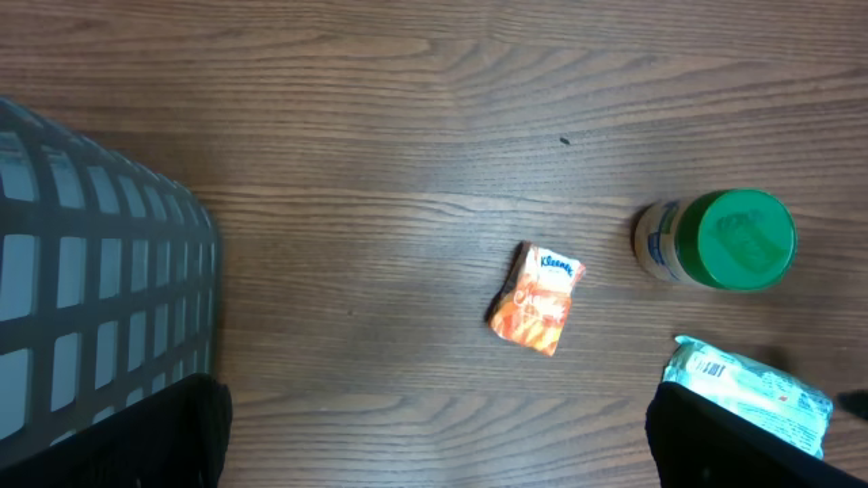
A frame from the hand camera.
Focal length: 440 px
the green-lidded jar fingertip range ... 25.6 cm
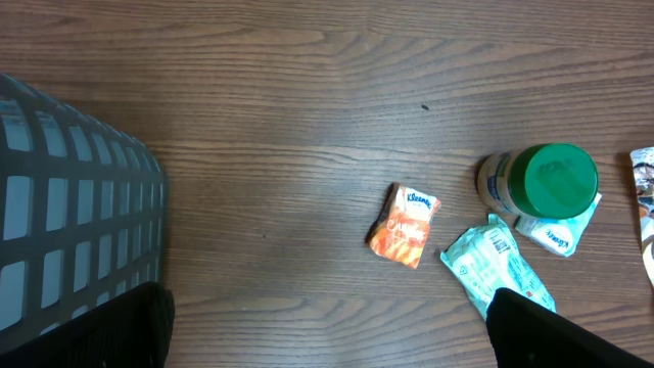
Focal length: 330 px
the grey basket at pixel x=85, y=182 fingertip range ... 17.4 cm
